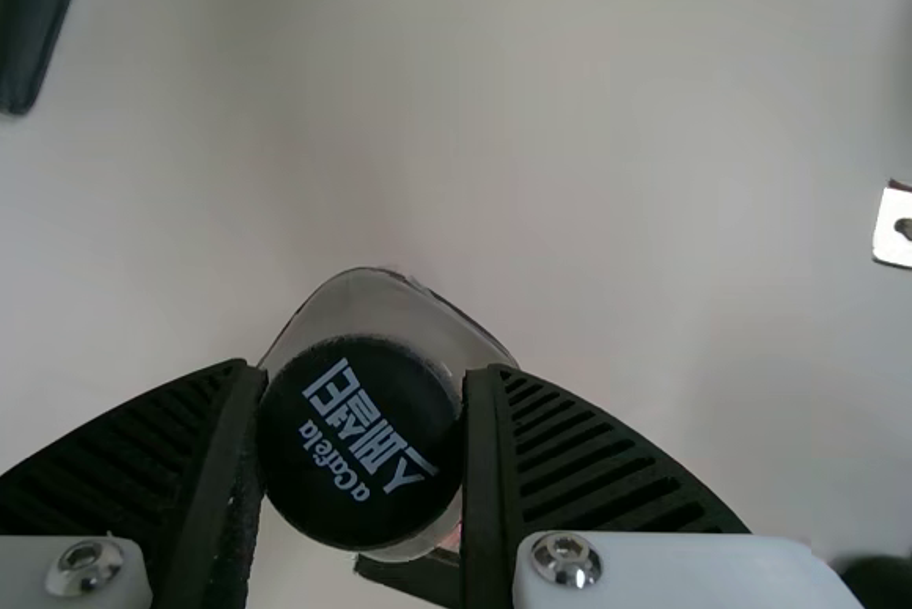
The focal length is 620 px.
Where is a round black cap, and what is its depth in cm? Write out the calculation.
Location: (357, 433)
Opposite edges: (354, 336), (364, 549)
Span in the image = √((364 − 354)² + (549 − 336)²) = 213 px
True span ≈ 4.1 cm
Distance = focal length × true span / span in the image = 620 × 4.1 / 213 = 11.9 cm
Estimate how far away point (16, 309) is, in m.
0.311
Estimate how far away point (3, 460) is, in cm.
30.3
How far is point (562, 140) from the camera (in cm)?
28.8
